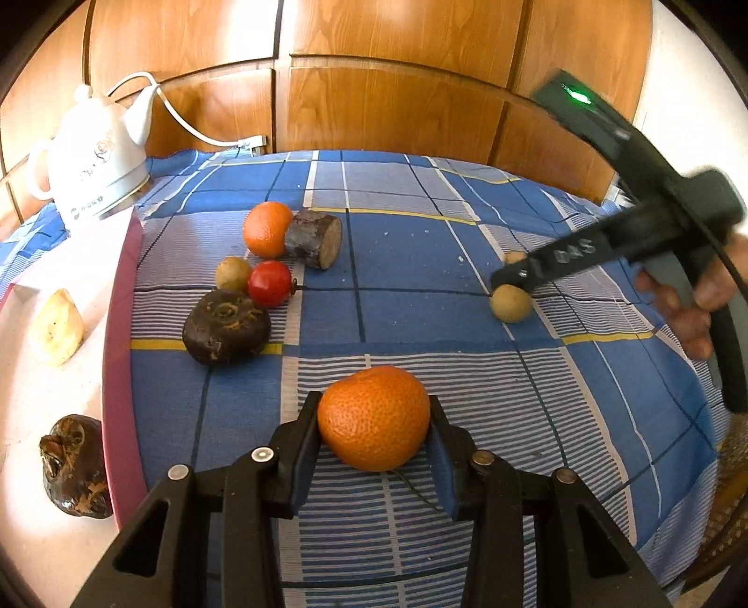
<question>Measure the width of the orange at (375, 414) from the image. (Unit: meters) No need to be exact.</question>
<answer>My estimate is 0.04 meters.</answer>
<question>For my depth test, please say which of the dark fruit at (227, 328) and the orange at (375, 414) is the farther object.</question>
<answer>The farther one is the dark fruit.</answer>
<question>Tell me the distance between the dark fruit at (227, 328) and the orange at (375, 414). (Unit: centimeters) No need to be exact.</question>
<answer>Best guess: 7 centimeters.</answer>
